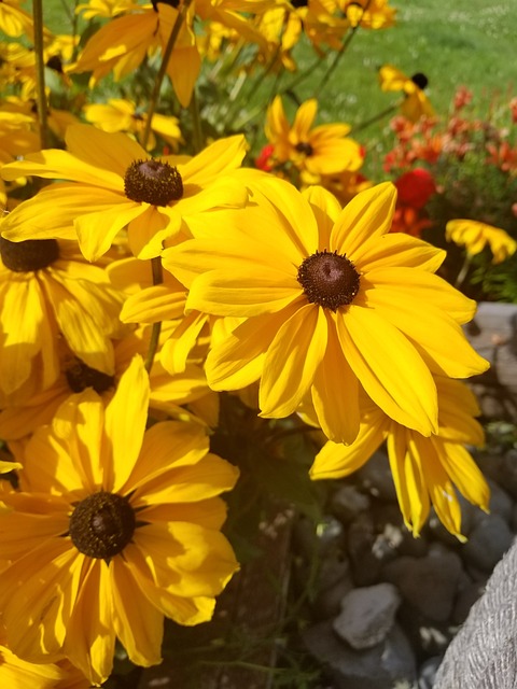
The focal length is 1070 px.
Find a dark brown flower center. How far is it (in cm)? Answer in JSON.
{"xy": [102, 524], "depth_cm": 37.2}
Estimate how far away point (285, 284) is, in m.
0.338
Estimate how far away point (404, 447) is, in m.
0.395
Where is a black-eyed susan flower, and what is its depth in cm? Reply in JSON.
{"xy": [327, 307], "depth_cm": 33.9}
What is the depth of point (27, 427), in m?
0.413
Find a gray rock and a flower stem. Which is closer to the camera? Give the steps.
Gray rock: at (428, 580), depth: about 61.3 cm
Flower stem: at (158, 324), depth: about 38.6 cm
Comparison: 38.6 < 61.3
Closer: flower stem
